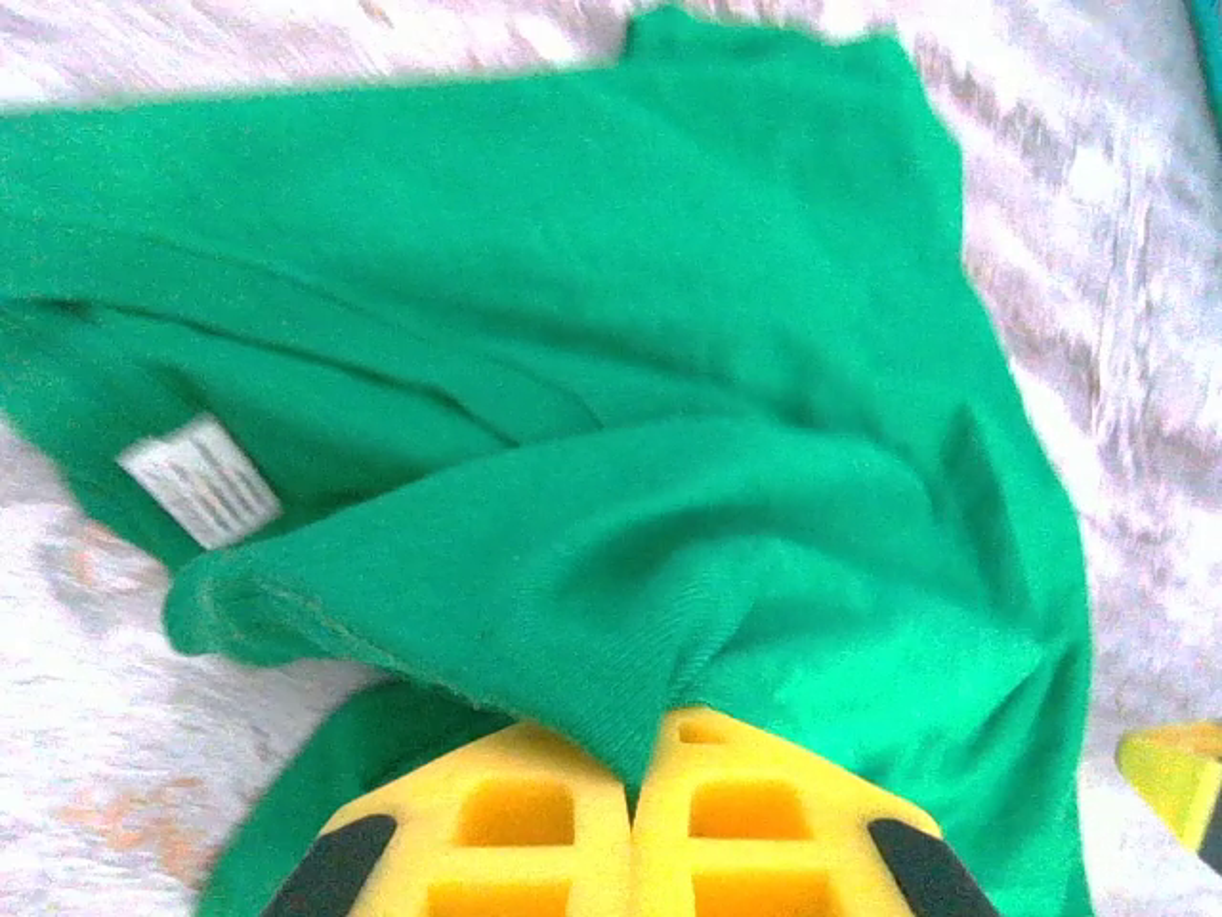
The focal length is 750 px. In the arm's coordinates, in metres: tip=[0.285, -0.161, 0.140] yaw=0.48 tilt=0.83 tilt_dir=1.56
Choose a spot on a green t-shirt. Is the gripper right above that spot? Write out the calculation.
Green t-shirt: pixel (604, 367)
Spot straight below the gripper: (427, 698)
Offset right in the image ≈ 0.044 m
Offset up in the image ≈ 0.095 m
Image right, in the arm's axes = (cos(yaw), sin(yaw)) = (cos(0.48), sin(0.48)) = (0.887, 0.462)
Image up, in the arm's axes = (-sin(yaw), cos(yaw)) = (-0.462, 0.887)
Move = offset right × image right + offset up × image up = 0.044 × (0.887, 0.462) + 0.095 × (-0.462, 0.887) = (-0.005, 0.105) m
New position = tip + move = (0.285, -0.161) + (-0.005, 0.105) = (0.280, -0.056) m
Distance to move = √((-0.005)² + 0.105²) = 0.105 m
Lined up (within 0.02 m)? 0.105 ≥ 0.02, so no
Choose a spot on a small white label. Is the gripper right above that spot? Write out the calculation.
Small white label: pixel (193, 469)
Spot straight below the gripper: (427, 698)
Offset right in the image ≈ -0.060 m
Offset up in the image ≈ 0.054 m
Image right, in the arm's axes = (cos(yaw), sin(yaw)) = (cos(0.48), sin(0.48)) = (0.887, 0.462)
Image up, in the arm's axes = (-sin(yaw), cos(yaw)) = (-0.462, 0.887)
Move = offset right × image right + offset up × image up = -0.060 × (0.887, 0.462) + 0.054 × (-0.462, 0.887) = (-0.078, 0.020) m
New position = tip + move = (0.285, -0.161) + (-0.078, 0.020) = (0.207, -0.141) m
Distance to move = √((-0.078)² + 0.020²) = 0.081 m
Lined up (within 0.02 m)? 0.081 ≥ 0.02, so no
